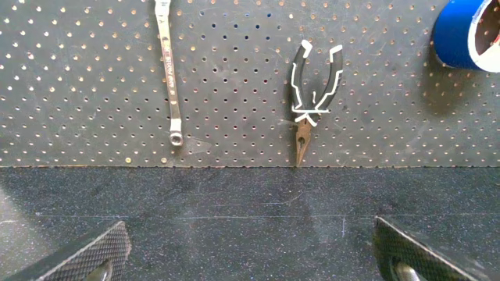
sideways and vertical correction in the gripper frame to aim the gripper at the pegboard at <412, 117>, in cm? right: 21.9 centimeters / down: 5.5 centimeters
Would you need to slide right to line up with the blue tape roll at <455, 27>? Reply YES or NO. YES
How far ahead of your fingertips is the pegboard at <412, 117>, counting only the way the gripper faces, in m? about 0.277 meters
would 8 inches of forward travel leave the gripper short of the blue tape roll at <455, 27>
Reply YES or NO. YES
